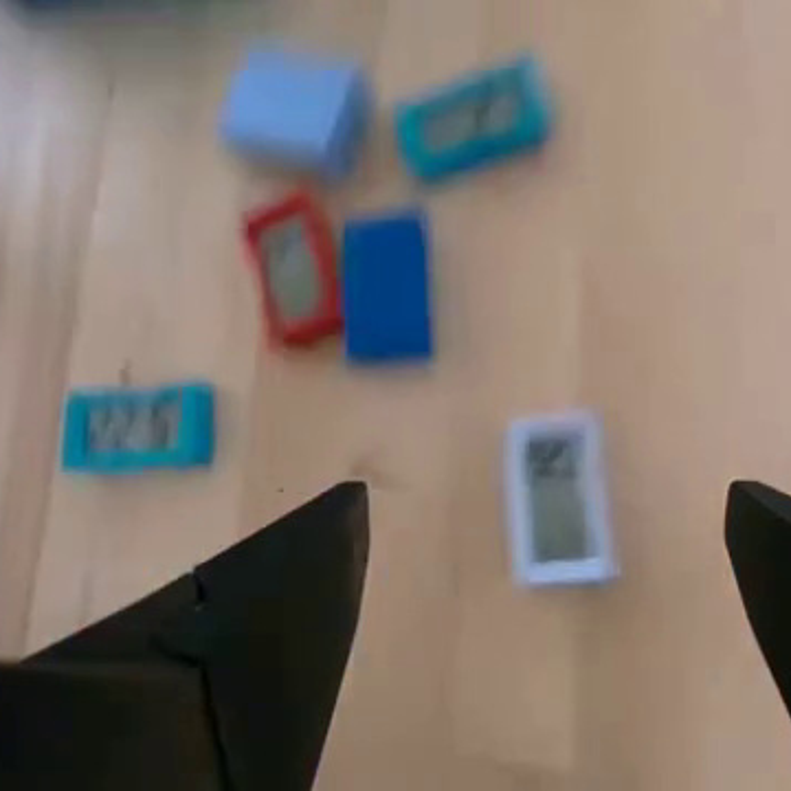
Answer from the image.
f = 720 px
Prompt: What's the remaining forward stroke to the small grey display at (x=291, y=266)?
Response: 8.3 inches.

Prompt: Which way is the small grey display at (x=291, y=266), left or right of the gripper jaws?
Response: Left.

